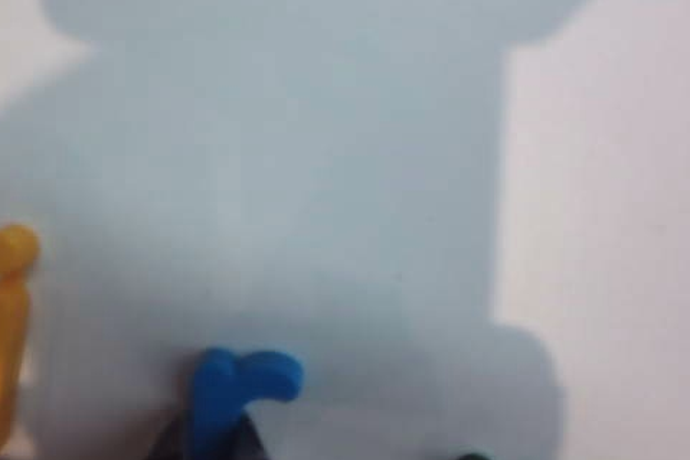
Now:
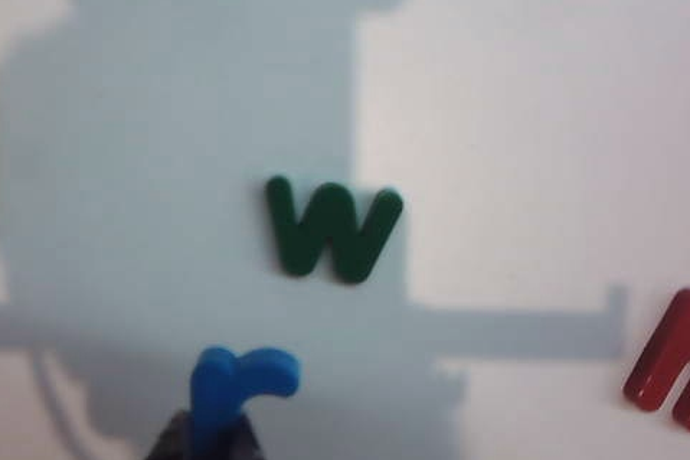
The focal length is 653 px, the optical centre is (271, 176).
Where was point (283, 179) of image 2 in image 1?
out of view
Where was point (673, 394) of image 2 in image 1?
out of view
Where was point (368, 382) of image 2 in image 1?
out of view
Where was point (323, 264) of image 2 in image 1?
out of view
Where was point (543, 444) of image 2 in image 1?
out of view
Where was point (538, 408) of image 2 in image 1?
out of view
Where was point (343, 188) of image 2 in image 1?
out of view
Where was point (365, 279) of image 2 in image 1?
out of view
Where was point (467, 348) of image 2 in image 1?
out of view
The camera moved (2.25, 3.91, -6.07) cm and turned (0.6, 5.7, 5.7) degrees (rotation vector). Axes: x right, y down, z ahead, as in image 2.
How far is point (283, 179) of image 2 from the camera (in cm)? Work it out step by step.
Same point in image 1: out of view, so can't triangulate
Estimated depth ≈ 15.5 cm
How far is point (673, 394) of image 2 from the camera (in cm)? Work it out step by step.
Same point in image 1: out of view, so can't triangulate
Estimated depth ≈ 16.3 cm
